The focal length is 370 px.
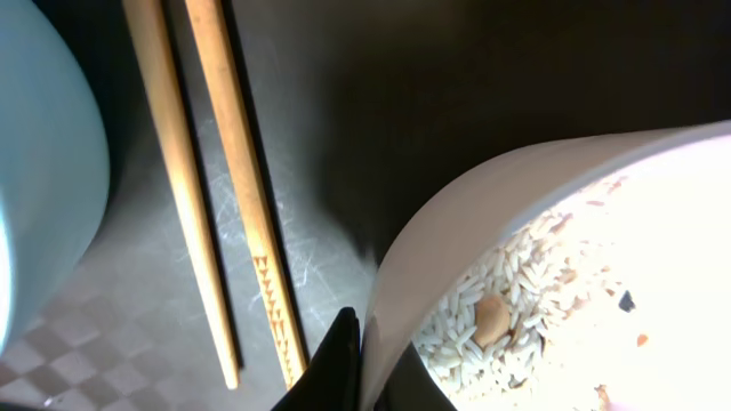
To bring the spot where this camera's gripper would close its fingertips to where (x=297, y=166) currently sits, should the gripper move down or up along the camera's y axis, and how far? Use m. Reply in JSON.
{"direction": "up", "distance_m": 0.045}

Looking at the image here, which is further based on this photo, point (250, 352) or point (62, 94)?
point (250, 352)

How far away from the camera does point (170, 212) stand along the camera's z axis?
10.8 centimetres

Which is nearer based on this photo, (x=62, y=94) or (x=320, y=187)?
(x=62, y=94)

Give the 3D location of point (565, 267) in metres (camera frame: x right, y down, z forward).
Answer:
(0.054, 0.017, 0.098)

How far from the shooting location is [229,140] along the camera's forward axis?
0.098m

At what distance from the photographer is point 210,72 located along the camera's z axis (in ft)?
0.301

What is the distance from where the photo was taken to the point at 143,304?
11.9 centimetres

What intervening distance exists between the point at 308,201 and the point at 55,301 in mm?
91

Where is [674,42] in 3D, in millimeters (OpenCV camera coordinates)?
(79, -41, 93)

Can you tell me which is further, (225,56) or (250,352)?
(250,352)

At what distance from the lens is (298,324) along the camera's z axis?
0.122 m

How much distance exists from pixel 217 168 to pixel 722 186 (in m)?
0.127

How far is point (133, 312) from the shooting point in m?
0.120

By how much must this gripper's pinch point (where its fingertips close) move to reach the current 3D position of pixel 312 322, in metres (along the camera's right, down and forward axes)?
(-0.016, 0.004, 0.027)

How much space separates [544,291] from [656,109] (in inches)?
2.26

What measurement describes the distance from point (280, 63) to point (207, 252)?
0.191 ft

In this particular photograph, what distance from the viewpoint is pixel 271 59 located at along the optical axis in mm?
94

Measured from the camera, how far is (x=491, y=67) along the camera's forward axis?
95 mm

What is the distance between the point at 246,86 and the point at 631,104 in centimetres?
10.2

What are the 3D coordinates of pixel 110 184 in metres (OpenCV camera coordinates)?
(-0.072, -0.006, 0.105)

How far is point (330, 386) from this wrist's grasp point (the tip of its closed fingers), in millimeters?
31

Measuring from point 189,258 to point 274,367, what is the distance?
4.8 centimetres

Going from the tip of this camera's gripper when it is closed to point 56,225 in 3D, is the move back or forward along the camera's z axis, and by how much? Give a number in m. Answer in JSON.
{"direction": "back", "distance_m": 0.020}

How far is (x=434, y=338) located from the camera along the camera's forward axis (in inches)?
3.80
